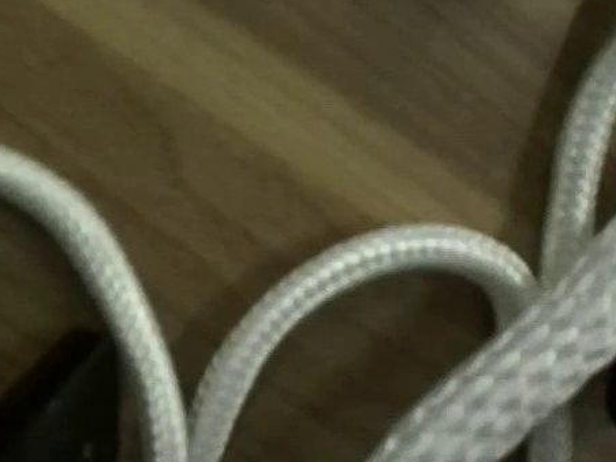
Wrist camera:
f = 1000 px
the spot at pixel (342,330) depth from viewpoint - 0.16 m
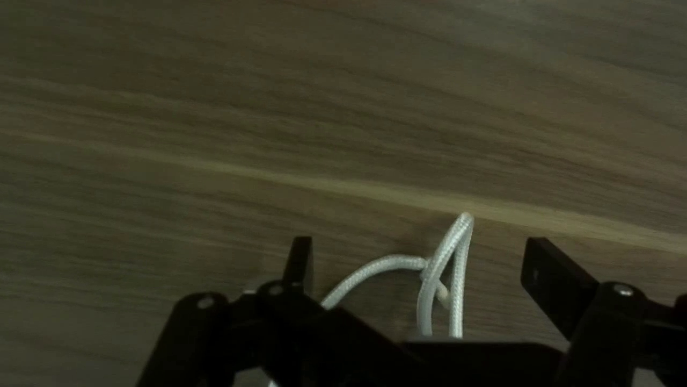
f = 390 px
the spot at pixel (154,88) depth from viewpoint - 0.16 m
